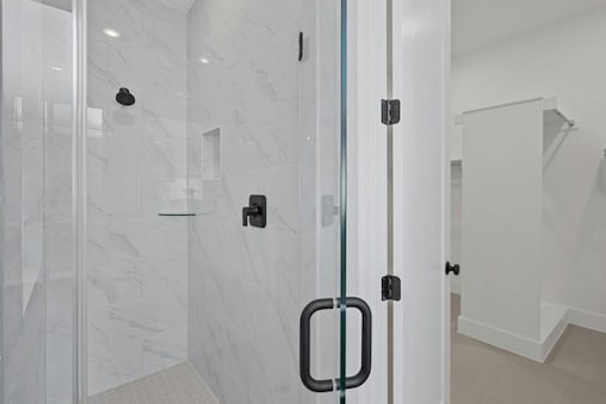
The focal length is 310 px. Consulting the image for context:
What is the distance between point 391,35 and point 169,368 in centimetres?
242

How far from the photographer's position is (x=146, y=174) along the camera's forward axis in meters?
2.13

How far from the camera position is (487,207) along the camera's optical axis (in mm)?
2451

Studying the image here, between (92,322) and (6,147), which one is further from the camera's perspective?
(92,322)

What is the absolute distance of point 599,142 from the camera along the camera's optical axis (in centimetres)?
252

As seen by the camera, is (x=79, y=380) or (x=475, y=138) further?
(x=475, y=138)

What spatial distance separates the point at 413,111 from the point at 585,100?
2.56 m

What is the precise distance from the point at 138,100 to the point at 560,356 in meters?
3.46

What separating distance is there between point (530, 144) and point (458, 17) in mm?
1350

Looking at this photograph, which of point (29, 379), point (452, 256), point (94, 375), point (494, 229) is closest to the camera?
point (29, 379)

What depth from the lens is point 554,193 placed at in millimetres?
2776

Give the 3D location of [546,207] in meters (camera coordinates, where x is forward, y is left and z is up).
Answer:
(2.83, -2.29, -0.05)

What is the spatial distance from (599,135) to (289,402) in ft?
10.4

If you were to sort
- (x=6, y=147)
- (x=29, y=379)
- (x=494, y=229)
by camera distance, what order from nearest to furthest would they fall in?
(x=6, y=147), (x=29, y=379), (x=494, y=229)

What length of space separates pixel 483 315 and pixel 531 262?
0.58 meters

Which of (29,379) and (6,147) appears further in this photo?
(29,379)

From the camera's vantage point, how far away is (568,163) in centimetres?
269

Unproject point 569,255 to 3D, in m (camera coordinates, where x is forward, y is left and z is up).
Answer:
(2.73, -2.41, -0.48)

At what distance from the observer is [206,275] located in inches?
79.8

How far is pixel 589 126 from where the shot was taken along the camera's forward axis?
8.39ft

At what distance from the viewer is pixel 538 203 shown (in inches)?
85.3

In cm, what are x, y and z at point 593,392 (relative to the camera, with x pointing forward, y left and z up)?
(184, -175, -115)

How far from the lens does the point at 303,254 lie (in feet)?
3.87
